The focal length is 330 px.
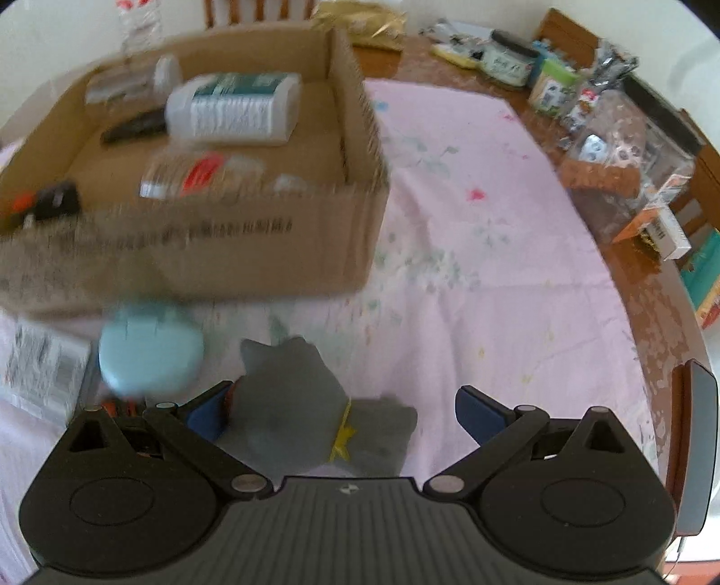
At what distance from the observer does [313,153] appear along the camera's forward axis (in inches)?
8.02

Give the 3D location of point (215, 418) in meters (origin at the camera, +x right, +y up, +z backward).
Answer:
(-0.047, -0.038, -0.106)

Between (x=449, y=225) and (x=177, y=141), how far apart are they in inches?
7.63

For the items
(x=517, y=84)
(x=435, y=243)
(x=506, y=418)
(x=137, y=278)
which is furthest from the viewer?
(x=517, y=84)

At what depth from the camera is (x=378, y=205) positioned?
0.116m

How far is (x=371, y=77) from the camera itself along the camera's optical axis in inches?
12.17

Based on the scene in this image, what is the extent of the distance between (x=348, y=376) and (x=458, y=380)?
0.058 metres

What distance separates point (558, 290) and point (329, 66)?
0.277m

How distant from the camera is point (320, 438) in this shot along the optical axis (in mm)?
112

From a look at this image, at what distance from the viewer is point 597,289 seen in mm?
204

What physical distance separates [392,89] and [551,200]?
19.4 cm

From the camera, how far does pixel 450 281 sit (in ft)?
0.625

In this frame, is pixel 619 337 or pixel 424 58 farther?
pixel 424 58

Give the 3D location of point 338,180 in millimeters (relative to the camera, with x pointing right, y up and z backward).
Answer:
(-7, 80, -196)

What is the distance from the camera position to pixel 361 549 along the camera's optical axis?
0.041 meters

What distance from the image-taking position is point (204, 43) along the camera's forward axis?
210 millimetres

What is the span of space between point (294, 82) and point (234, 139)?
5.6 centimetres

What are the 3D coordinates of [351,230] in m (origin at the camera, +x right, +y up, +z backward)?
(0.000, 0.030, -0.126)

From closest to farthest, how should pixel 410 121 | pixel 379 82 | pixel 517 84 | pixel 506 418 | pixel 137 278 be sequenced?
pixel 506 418 < pixel 137 278 < pixel 410 121 < pixel 379 82 < pixel 517 84

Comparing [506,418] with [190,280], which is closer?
[506,418]

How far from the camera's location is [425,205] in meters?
0.216

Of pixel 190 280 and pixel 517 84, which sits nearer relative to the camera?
pixel 190 280

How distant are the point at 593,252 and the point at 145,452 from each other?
311 mm
